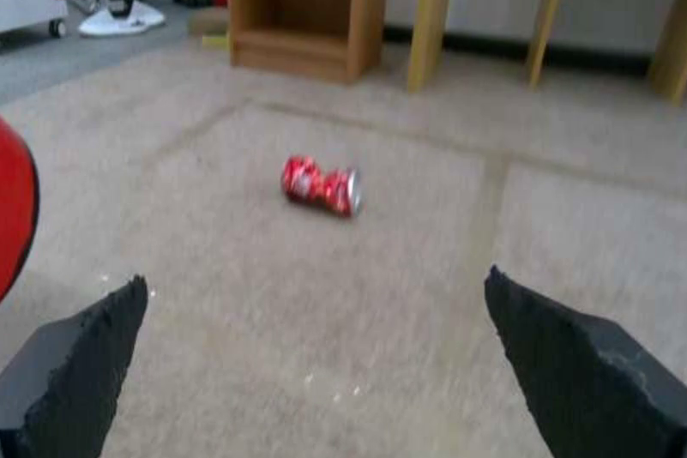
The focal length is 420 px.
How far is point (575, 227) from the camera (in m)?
0.65
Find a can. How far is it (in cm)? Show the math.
Position in the image: (321, 187)
Edge pixels: (282, 175), (359, 196)
Apparent size = √((359 − 282)² + (196 − 175)²) = 80 px
Physical size ≈ 12.9 cm
Distance from the camera = focal length × physical size / apparent size = 420 × 12.9 / 80 = 67.7 cm
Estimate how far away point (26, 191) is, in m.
0.39
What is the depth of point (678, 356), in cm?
46.6
